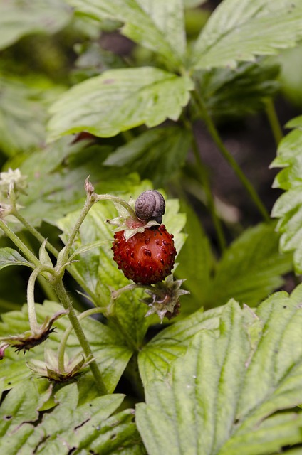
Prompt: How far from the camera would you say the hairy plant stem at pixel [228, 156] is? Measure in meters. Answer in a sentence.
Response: That's 0.227 m.

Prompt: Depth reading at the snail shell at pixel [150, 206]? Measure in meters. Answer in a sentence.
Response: The camera is 0.153 m from the snail shell at pixel [150, 206].

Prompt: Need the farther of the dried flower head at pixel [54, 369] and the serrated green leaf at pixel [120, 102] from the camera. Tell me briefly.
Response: The serrated green leaf, I'd say.

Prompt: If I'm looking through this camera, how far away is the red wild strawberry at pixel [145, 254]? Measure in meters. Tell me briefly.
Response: Looks like 0.156 m.

